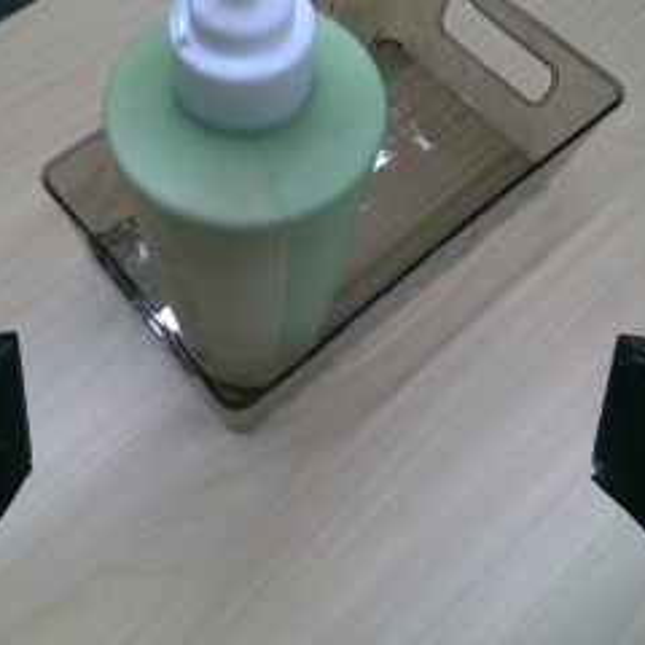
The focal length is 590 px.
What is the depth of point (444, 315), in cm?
33.6
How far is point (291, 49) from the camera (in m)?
0.137
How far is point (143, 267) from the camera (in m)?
0.345
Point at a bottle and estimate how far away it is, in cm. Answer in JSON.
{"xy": [248, 111], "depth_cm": 14.5}
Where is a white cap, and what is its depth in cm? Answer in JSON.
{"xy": [240, 38], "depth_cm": 13.2}
